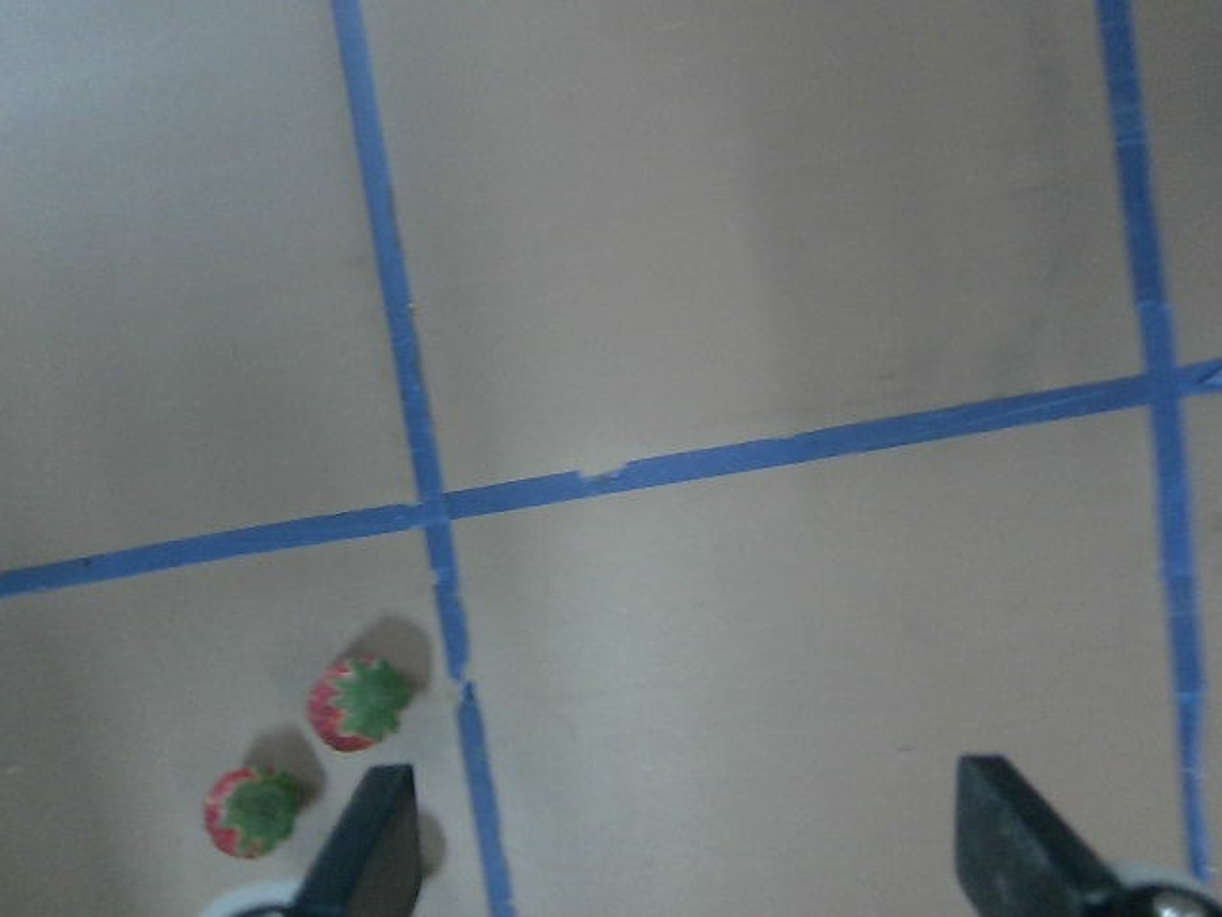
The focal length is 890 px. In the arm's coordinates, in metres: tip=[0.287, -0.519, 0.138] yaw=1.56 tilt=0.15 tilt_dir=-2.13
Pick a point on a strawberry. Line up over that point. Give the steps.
Strawberry: at (358, 698)
Going straight down, the gripper lands at: (707, 614)
Offset right in the image ~ -0.121 m
Offset up in the image ~ -0.026 m
Image right, in the arm's axes = (cos(yaw), sin(yaw)) = (cos(1.56), sin(1.56)) = (0.011, 1.000)
Image up, in the arm's axes = (-sin(yaw), cos(yaw)) = (-1.000, 0.011)
Move = offset right * image right + offset up * image up = -0.121 * (0.011, 1.000) + (-0.026) * (-1.000, 0.011) = (0.025, -0.121) m
Target = tip + move = (0.287, -0.519) + (0.025, -0.121) = (0.312, -0.640) m
Length of the move = sqrt(0.025**2 + (-0.121)**2) = 0.124 m
Lined up already (within 0.02 m)? 0.124 >= 0.02, so no
